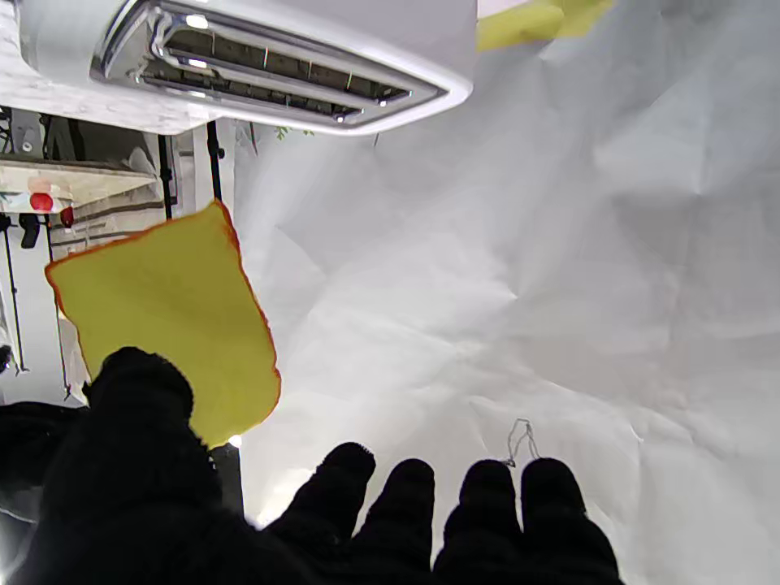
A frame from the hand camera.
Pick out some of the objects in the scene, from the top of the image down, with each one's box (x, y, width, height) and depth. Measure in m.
- white toaster: [17, 0, 460, 135], 0.215 m
- red ball: [30, 193, 24, 18], 1.724 m
- yellow object: [46, 202, 234, 244], 0.265 m

